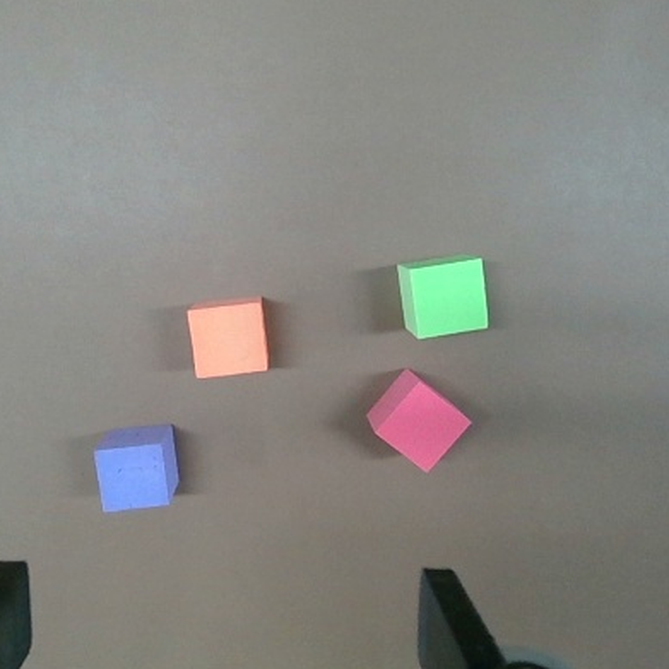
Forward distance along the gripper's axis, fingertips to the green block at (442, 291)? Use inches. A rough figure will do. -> Approx. 16 inches
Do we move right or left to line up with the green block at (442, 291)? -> Right
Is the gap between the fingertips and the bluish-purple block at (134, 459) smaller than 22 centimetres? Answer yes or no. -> No
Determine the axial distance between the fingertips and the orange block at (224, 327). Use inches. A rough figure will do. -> Approx. 16 inches
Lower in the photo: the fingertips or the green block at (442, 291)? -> The fingertips
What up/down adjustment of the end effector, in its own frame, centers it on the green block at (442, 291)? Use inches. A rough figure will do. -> Up by 3 inches
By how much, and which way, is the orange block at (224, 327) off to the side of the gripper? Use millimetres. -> Left by 26 millimetres
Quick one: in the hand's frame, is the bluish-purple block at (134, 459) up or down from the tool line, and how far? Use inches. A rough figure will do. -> Down by 3 inches
